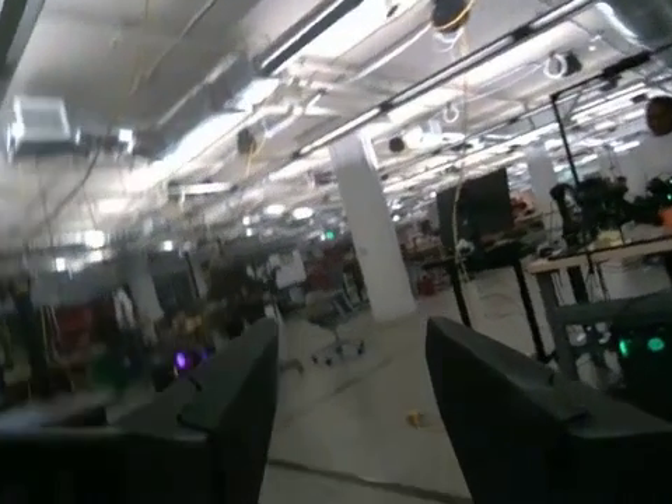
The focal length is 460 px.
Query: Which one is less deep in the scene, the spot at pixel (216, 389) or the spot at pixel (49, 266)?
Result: The spot at pixel (216, 389)
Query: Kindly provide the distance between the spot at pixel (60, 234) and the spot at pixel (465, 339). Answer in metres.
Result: 5.22 m
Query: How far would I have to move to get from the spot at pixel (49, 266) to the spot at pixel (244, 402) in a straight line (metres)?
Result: 5.25 m
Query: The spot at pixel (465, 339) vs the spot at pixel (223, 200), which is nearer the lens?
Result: The spot at pixel (465, 339)
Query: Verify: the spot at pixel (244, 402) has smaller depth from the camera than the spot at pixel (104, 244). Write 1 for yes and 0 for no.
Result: 1
